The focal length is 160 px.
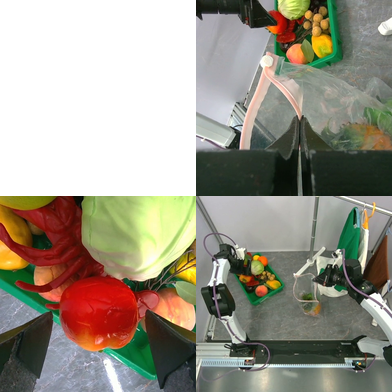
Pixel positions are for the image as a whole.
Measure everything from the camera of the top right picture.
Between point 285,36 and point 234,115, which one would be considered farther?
point 234,115

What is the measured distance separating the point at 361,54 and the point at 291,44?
0.774 ft

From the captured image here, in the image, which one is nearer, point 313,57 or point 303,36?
point 313,57

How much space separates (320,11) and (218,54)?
478 mm

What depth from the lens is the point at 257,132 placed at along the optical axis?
663 mm

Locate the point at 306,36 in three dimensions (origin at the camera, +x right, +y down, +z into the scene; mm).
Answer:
(42, -214, 553)

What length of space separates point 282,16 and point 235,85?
45.1 cm

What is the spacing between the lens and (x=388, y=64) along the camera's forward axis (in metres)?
0.369

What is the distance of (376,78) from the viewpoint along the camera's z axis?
382 mm

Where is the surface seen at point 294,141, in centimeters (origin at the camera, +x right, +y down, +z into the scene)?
(0.0, 2.4, 8.9)

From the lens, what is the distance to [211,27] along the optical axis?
0.659 meters

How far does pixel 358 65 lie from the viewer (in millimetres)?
422

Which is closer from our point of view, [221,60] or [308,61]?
[308,61]

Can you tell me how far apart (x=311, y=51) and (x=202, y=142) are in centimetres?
71.9

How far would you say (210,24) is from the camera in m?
0.651

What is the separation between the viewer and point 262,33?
800mm

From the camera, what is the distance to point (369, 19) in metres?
0.422

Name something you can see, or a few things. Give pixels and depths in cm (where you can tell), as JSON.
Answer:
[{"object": "zipper", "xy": [253, 114]}, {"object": "little white slider", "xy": [266, 62], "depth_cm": 19.5}]
